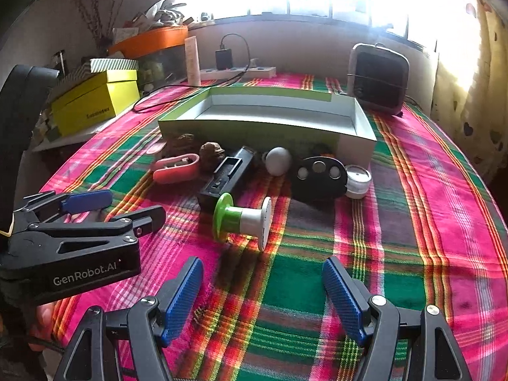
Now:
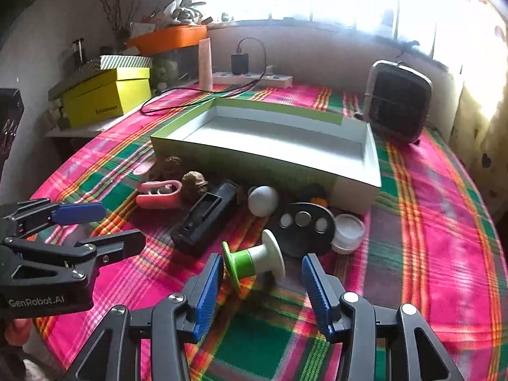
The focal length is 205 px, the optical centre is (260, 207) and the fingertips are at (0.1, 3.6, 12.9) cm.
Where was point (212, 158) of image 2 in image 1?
[222, 133]
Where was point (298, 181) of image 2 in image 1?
[305, 145]
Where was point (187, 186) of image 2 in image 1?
[205, 155]
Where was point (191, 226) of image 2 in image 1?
[219, 184]
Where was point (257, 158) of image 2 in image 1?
[266, 126]
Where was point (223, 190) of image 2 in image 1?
[242, 154]
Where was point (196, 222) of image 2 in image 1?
[223, 180]
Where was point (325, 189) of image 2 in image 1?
[329, 148]
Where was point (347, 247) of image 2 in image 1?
[359, 191]
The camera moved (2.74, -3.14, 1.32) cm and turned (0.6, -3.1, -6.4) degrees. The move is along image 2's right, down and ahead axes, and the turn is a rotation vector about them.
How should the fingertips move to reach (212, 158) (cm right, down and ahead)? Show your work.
In image 1: (222, 133)
Lens distortion: small
Without the rotation = (222, 133) rotated by (-0.6, 3.1, 6.4) degrees = (242, 133)
Disparity in x = 242 - 212 = 30 px
Pixels from centre = 242 - 260 = -18 px
Depth = (focal length × move right - pixels from centre × move ahead) / disparity = (205 × 2.74 - (-18) × 1.32) / 30 = (561.7 - (-23.76)) / 30 = 585.46 / 30 = 19.5 cm
Right of the camera ≈ -4.8 cm
Down from the camera ≈ -4.8 cm
From the fingertips = (right, down, depth) - fingertips = (-4.8, -4.8, 19.5) - (0.1, 3.6, 12.9) = (-4.9, -8.4, 6.6) cm
Between the fingers? no
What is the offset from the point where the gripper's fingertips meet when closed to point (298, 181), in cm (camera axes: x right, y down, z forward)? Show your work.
In image 1: (305, 145)
Lens distortion: too large to triangulate
Depth ≈ 16.9 cm
Right of the camera = (x - centre x) × depth / focal length = (298 - 260) × 16.9 / 205 = 3.1 cm
Down from the camera = (y - centre y) × depth / focal length = (181 - 207) × 16.9 / 205 = -2.1 cm
From the fingertips = (right, down, depth) - fingertips = (3.1, -2.1, 16.9) - (0.1, 3.6, 12.9) = (3.0, -5.7, 4.0) cm
Between the fingers? no
